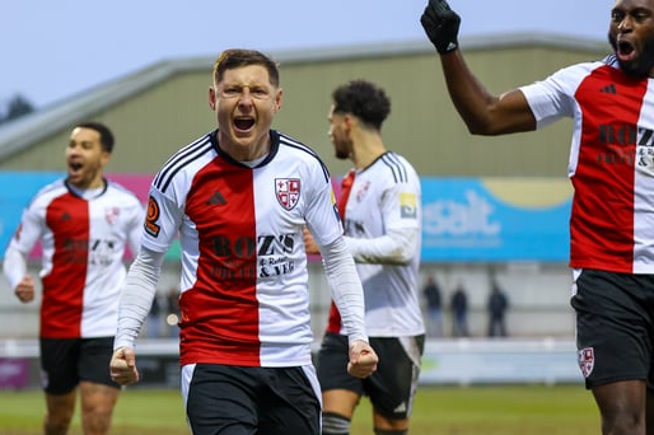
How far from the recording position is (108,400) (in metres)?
10.6

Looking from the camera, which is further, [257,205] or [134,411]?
[134,411]

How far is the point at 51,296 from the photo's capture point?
11.2 metres

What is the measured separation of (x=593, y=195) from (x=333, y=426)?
278cm

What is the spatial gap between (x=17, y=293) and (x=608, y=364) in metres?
6.06

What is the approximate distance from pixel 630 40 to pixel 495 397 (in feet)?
75.9

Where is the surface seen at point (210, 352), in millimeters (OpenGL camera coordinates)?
(-516, -600, -6355)

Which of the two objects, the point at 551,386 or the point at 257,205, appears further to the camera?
the point at 551,386

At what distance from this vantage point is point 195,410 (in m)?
6.24

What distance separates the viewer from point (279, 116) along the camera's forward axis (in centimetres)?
4662

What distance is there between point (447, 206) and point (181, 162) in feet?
113

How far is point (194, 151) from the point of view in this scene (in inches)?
255

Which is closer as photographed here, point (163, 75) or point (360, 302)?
point (360, 302)

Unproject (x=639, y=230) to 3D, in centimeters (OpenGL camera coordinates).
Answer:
(147, -6, -680)

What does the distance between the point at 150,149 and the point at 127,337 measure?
134 feet

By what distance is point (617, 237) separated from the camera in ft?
22.4

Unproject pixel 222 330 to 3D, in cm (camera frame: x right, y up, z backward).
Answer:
(-47, -50, -637)

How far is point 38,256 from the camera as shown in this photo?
3544 centimetres

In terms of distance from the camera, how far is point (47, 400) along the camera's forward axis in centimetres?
1143

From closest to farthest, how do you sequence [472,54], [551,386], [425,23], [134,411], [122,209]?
[425,23]
[122,209]
[134,411]
[551,386]
[472,54]

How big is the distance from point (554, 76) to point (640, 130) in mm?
513

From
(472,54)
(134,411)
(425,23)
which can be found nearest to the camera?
(425,23)

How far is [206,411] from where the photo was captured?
6.20m
